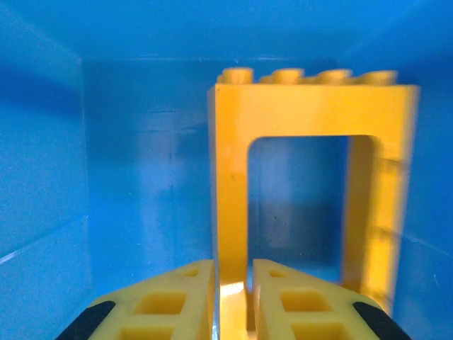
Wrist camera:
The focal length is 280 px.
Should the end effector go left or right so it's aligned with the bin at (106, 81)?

The answer is left.

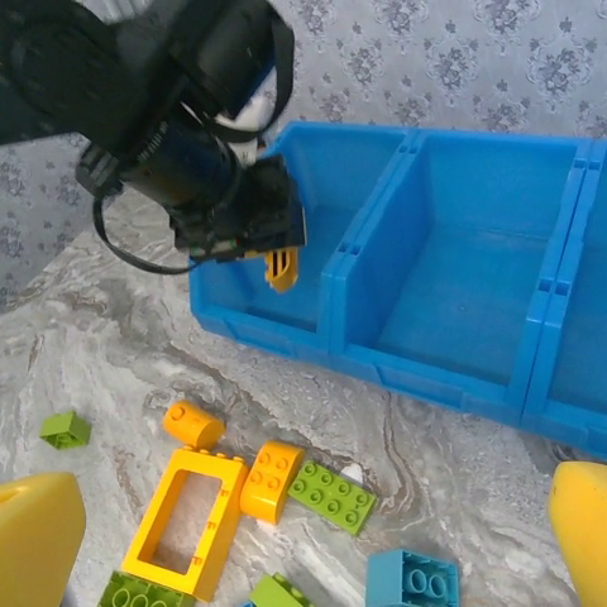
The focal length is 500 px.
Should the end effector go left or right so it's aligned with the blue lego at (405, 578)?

The answer is right.

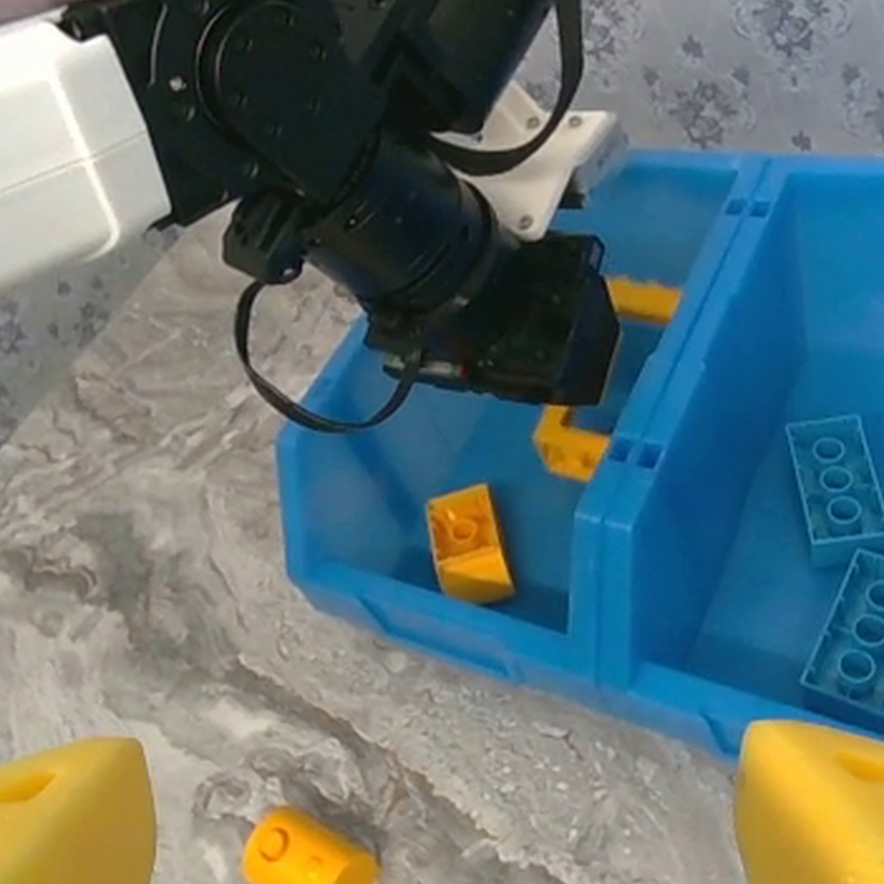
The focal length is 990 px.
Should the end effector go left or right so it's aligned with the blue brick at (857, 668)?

The answer is right.

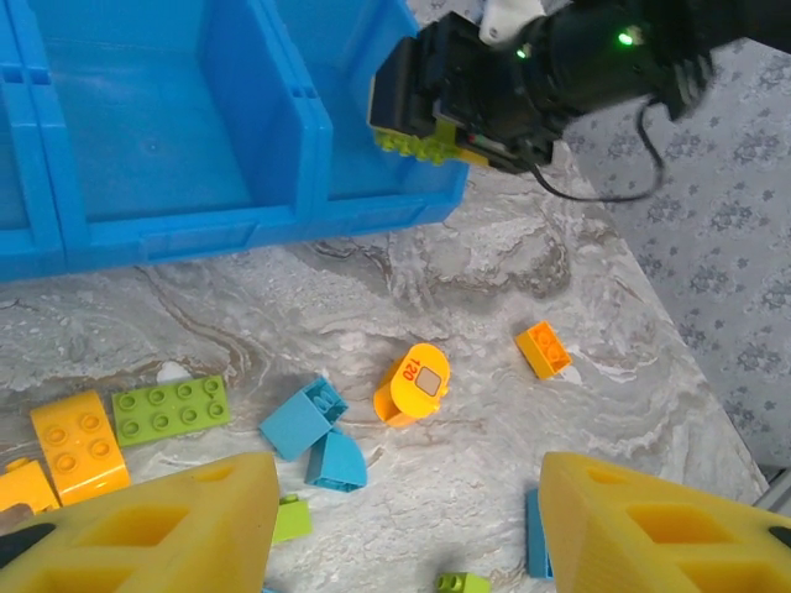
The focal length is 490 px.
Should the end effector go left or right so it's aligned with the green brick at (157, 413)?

The answer is left.

